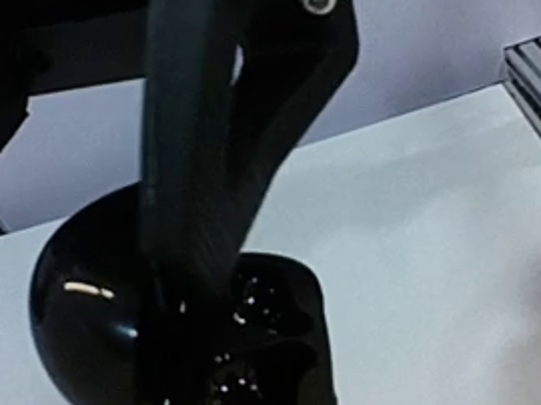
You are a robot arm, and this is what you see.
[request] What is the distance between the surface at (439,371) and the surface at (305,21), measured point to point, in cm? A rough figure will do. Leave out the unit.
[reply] 42
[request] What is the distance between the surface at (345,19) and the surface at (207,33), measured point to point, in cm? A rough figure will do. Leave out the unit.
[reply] 5
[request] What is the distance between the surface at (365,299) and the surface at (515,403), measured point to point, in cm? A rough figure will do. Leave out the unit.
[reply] 17
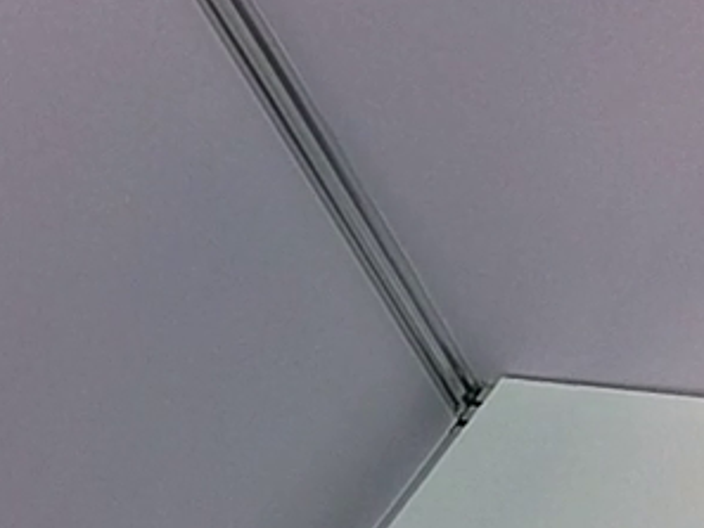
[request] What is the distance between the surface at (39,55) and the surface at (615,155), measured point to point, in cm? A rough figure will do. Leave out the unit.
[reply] 45
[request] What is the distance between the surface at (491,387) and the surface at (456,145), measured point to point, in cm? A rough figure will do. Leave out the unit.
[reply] 31
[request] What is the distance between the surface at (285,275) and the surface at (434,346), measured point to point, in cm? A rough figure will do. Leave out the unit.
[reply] 19
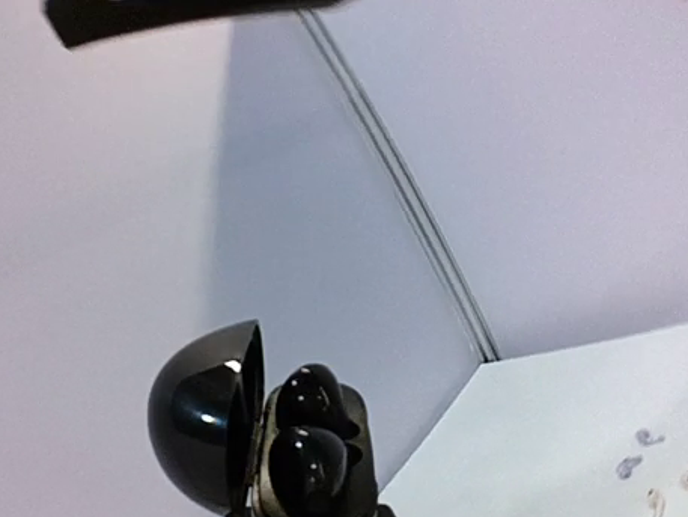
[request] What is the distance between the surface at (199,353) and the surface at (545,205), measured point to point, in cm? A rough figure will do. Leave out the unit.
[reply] 75
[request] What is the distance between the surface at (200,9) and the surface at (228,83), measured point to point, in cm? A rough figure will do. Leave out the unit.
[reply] 61
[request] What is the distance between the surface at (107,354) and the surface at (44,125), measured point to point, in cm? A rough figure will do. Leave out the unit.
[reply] 26
